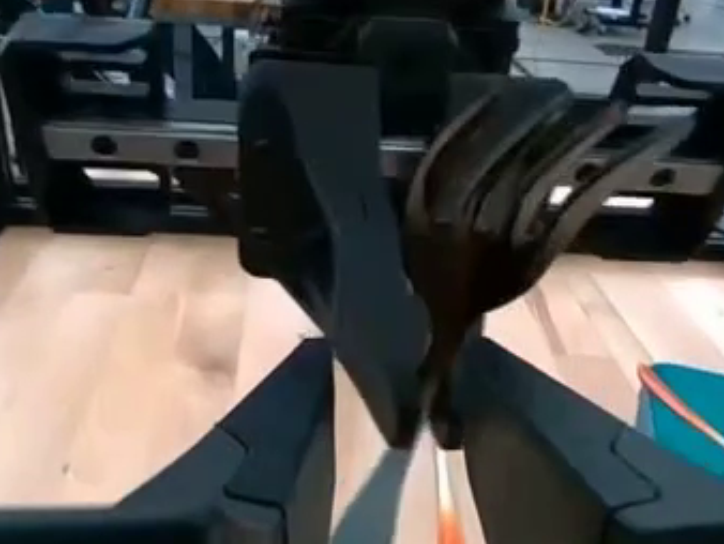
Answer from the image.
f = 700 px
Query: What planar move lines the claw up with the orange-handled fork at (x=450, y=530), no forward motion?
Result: Right 2.3 in; down 8.4 in.
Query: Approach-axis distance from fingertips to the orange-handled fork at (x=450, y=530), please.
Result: ~8.5 in.
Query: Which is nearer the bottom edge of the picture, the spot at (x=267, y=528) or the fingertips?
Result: The spot at (x=267, y=528).
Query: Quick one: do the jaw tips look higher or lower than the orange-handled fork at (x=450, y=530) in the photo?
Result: Higher.
